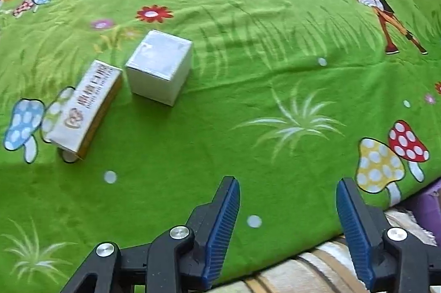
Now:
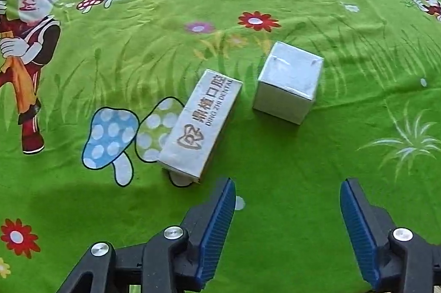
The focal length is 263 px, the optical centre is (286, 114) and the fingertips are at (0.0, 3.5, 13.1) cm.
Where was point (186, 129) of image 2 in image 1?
[71, 112]
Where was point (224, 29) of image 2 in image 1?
[122, 24]
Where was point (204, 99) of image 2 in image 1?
[88, 86]
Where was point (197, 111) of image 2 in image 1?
[82, 96]
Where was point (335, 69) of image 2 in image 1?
[219, 53]
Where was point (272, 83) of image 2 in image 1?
[136, 67]
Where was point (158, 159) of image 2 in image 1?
[52, 139]
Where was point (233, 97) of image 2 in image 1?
[111, 83]
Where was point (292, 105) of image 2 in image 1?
[159, 87]
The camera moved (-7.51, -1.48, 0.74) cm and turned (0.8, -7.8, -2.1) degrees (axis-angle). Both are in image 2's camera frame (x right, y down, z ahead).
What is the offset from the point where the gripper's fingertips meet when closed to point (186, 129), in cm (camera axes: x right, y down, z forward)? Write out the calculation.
In image 1: (71, 112)
Lens distortion: too large to triangulate
Depth by eye ≈ 16.4 cm
Right of the camera ≈ -6.5 cm
Down from the camera ≈ 1.0 cm
From the fingertips = (right, down, depth) - fingertips = (-6.5, 1.0, 16.4) - (0.0, 3.5, 13.1) = (-6.5, -2.5, 3.3) cm
Would closing now pinch that exact spot? no
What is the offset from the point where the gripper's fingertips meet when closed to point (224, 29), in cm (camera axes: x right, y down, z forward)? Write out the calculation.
In image 1: (122, 24)
Lens distortion: too large to triangulate
Depth by eye ≈ 23.6 cm
Right of the camera ≈ -5.8 cm
Down from the camera ≈ -8.0 cm
From the fingertips = (right, down, depth) - fingertips = (-5.8, -8.0, 23.6) - (0.0, 3.5, 13.1) = (-5.8, -11.5, 10.5) cm
Would closing now pinch that exact spot? no
